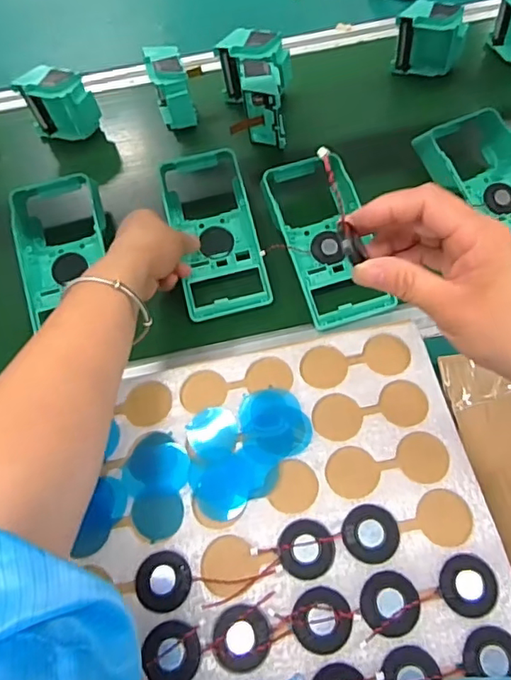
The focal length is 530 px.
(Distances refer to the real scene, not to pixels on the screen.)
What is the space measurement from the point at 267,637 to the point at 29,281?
1.280 feet

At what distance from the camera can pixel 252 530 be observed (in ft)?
1.14

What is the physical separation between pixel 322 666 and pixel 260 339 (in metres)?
0.27

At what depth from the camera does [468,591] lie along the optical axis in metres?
0.32

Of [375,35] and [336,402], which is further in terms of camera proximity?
[375,35]

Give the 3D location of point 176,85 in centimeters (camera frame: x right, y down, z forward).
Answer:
(-9.1, -29.5, 61.3)

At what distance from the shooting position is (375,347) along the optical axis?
397mm

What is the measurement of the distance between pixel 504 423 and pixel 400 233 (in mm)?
198

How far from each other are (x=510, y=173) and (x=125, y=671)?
21.36 inches

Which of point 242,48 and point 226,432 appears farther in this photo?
point 242,48

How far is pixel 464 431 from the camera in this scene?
1.377ft

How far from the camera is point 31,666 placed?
22.6cm

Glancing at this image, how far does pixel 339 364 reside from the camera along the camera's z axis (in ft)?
1.29

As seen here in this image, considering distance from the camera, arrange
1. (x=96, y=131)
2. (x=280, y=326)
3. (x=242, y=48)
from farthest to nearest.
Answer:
(x=96, y=131) → (x=242, y=48) → (x=280, y=326)

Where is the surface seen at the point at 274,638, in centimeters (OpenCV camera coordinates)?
(1.2, 17.5, 32.0)

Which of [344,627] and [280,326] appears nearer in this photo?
[344,627]

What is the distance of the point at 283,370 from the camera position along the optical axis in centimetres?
39.7

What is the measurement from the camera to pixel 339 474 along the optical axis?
35.7 cm

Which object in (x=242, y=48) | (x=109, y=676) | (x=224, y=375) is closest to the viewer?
(x=109, y=676)

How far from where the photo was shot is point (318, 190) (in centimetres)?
56.4

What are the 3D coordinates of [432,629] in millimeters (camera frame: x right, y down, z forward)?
(104, 169, 313)

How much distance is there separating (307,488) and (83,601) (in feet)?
0.52
